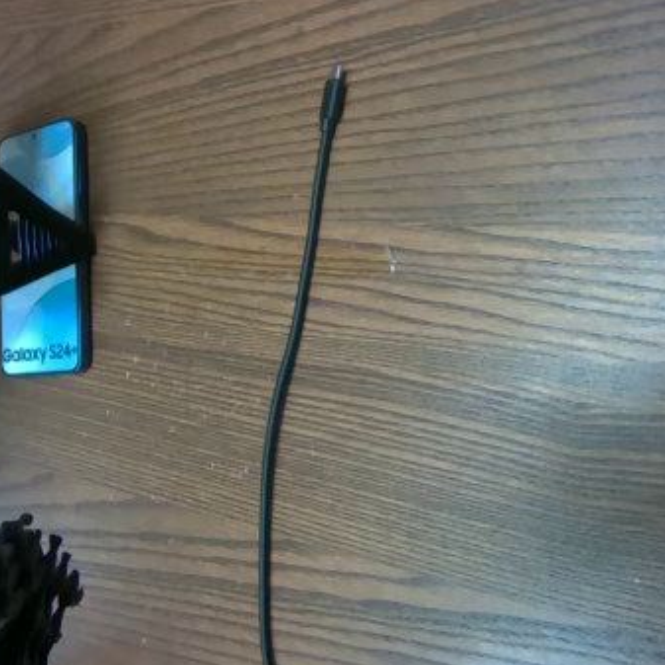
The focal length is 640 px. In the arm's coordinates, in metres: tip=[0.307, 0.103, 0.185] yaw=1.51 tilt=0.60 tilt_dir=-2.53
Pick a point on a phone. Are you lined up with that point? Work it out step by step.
Phone: pixel (44, 310)
Going straight down, the gripper lands at: (562, 429)
Error right in the image ≈ -0.310 m
Error up in the image ≈ 0.057 m
Image right, in the arm's axes = (cos(yaw), sin(yaw)) = (cos(1.51), sin(1.51)) = (0.061, 0.998)
Image up, in the arm's axes = (-sin(yaw), cos(yaw)) = (-0.998, 0.061)
Move = error right · image right + error up · image up = -0.310 · (0.061, 0.998) + 0.057 · (-0.998, 0.061) = (-0.076, -0.306) m
Goal = tip + move = (0.307, 0.103) + (-0.076, -0.306) = (0.231, -0.203) m
Length of the move = √((-0.076)² + (-0.306)²) = 0.315 m
Lined up (within 0.02 m)? 0.315 ≥ 0.02, so no
